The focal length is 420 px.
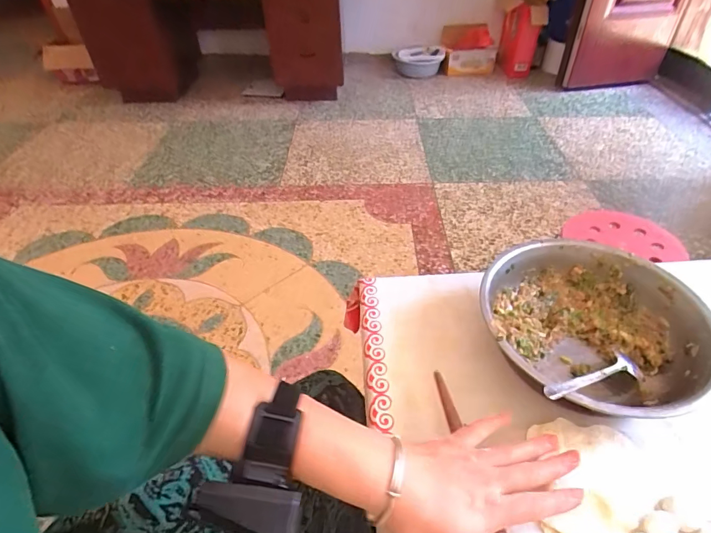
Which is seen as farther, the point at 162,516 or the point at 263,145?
the point at 263,145

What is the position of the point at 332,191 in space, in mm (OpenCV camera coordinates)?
(-97, -332, 1858)

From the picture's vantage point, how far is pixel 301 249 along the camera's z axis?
1.58m

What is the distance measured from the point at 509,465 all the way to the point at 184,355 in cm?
27.3

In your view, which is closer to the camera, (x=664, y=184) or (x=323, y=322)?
(x=323, y=322)

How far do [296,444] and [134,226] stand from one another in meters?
1.64

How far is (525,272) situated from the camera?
1.790 feet

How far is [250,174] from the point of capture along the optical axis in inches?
77.12

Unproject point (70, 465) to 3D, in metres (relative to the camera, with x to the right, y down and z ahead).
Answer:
(-0.157, 0.110, 0.241)

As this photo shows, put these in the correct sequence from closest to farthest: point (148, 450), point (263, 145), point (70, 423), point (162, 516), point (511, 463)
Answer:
point (70, 423) → point (148, 450) → point (511, 463) → point (162, 516) → point (263, 145)

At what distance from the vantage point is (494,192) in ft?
6.00

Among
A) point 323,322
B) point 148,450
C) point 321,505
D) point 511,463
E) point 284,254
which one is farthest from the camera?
point 284,254

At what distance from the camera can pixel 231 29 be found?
251.3 centimetres

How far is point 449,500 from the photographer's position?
31.0 cm

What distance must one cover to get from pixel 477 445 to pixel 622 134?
2536 mm

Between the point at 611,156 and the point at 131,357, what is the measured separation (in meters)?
2.38

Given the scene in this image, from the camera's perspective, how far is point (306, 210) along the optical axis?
5.716 ft

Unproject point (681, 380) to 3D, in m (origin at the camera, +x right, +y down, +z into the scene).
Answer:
(0.342, 0.119, 0.423)

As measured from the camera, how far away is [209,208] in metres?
1.78

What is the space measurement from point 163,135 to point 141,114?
0.37 metres

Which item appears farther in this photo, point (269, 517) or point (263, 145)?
point (263, 145)

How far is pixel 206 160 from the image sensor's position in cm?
206.3

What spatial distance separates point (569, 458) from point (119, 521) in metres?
0.40
